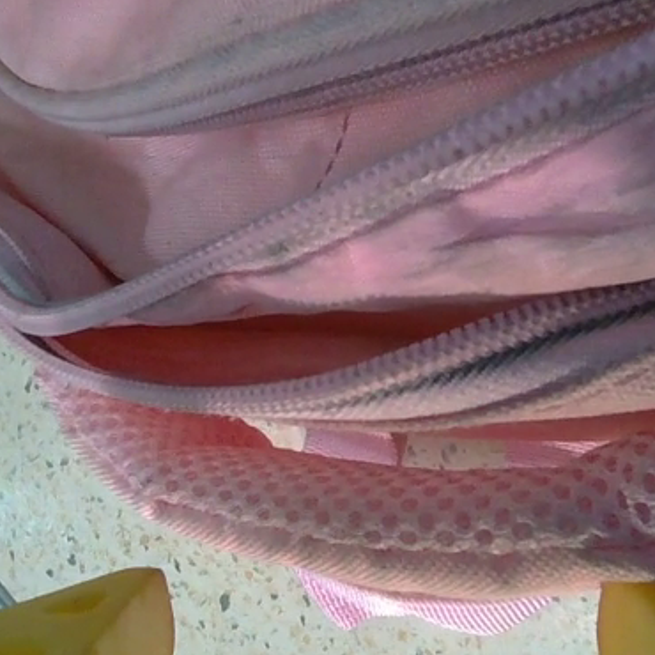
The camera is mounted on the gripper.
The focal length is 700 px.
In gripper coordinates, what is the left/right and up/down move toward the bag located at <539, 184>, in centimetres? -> 1.6 centimetres right and 5.5 centimetres up
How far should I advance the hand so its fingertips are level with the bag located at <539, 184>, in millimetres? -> approx. 7 millimetres
